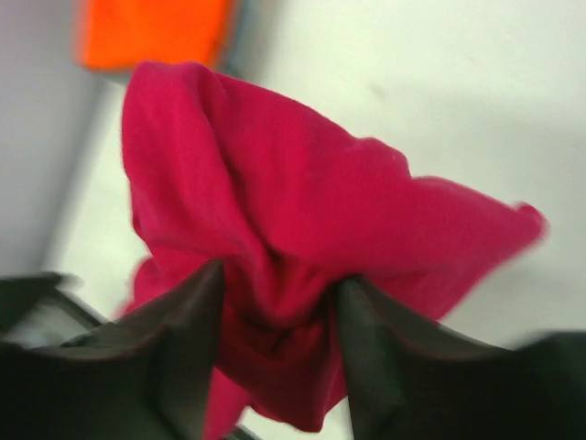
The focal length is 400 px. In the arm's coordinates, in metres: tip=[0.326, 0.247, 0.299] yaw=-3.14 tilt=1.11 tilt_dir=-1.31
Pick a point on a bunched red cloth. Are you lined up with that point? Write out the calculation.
Bunched red cloth: pixel (285, 183)
Going straight down, the gripper lands at: (277, 268)
Offset right in the image ≈ 0.013 m
Offset up in the image ≈ 0.027 m
Image right, in the arm's axes = (cos(yaw), sin(yaw)) = (cos(-3.14), sin(-3.14)) = (-1.000, -0.002)
Image up, in the arm's axes = (-sin(yaw), cos(yaw)) = (0.002, -1.000)
Move = offset right × image right + offset up × image up = 0.013 × (-1.000, -0.002) + 0.027 × (0.002, -1.000) = (-0.013, -0.027) m
New position = tip + move = (0.326, 0.247) + (-0.013, -0.027) = (0.313, 0.220) m
Length of the move = √((-0.013)² + (-0.027)²) = 0.030 m
Lined up (within 0.02 m)? 0.030 ≥ 0.02, so no
